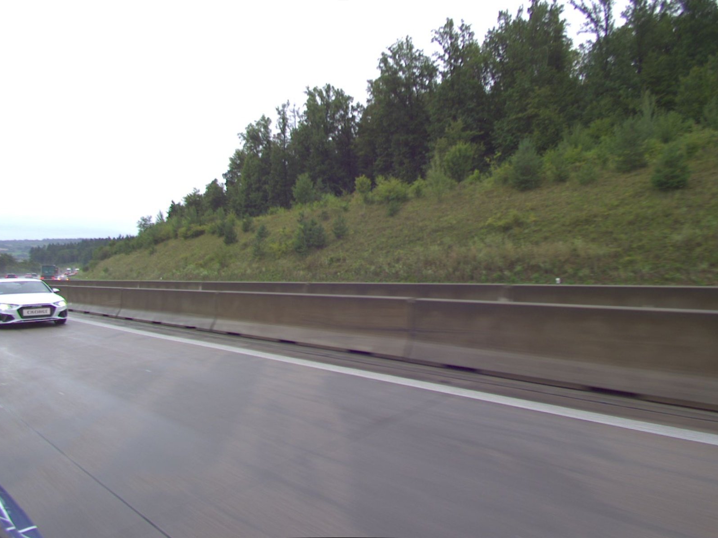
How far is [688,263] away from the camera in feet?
80.4

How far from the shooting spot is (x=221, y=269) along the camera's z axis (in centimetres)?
5723

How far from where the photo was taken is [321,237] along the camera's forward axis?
47.5 meters

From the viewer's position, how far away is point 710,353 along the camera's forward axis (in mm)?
4909

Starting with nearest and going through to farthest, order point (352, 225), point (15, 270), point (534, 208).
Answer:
point (15, 270) < point (534, 208) < point (352, 225)

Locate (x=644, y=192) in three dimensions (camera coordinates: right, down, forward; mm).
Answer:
(19870, -5210, 31771)

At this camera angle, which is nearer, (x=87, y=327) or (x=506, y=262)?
(x=87, y=327)

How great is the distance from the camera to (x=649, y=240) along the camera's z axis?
27.3m

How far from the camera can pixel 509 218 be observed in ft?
120

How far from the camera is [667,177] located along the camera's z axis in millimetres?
30257

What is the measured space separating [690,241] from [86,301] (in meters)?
30.3

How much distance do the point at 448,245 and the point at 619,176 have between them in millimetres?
14025

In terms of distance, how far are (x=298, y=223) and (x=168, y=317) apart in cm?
4348

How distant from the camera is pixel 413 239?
40.4m

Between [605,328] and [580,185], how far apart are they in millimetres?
34517

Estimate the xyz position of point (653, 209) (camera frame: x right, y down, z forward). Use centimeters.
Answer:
(1912, -375, 2964)

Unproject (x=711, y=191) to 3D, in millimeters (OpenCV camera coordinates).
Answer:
(22217, -4779, 28861)

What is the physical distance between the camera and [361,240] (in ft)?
150

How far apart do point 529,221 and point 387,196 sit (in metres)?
19.0

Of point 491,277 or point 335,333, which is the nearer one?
point 335,333

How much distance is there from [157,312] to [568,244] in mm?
26381

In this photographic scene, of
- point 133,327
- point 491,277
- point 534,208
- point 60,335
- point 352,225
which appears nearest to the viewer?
point 60,335
